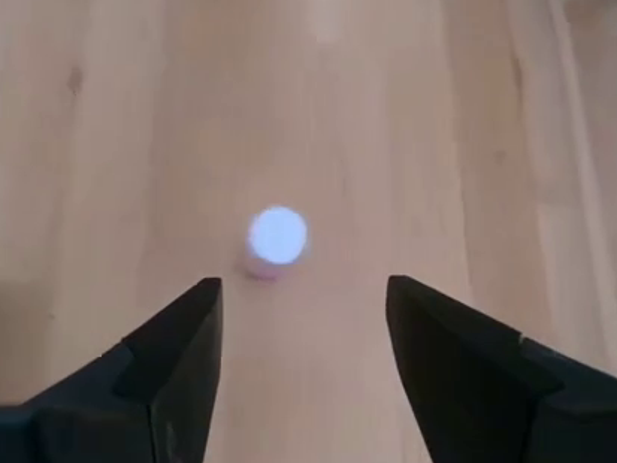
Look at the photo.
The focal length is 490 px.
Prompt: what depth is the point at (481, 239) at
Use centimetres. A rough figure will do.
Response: About 30 cm.

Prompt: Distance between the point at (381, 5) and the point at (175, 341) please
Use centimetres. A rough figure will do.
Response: About 32 cm.

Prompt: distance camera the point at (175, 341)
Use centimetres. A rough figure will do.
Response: About 7 cm.

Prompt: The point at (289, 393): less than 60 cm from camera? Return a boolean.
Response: True

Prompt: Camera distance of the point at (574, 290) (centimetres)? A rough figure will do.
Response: About 31 cm.

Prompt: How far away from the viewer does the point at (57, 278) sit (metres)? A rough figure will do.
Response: About 0.25 m.

